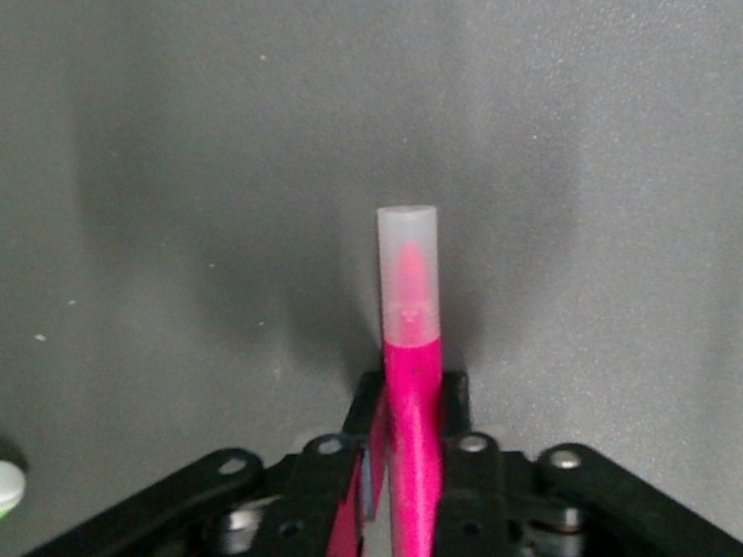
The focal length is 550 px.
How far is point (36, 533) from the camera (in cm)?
16.8
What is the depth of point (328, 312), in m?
0.155
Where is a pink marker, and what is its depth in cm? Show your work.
Location: (407, 228)
Edges: (387, 382), (441, 380)
Size in pixels = sqrt((441 - 387)**2 + (382 - 380)**2) = 54 px
Actual size ~ 1.5 cm
Distance = focal length * actual size / size in pixels = 550 * 1.5 / 54 = 15.3 cm
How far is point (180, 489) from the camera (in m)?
0.103
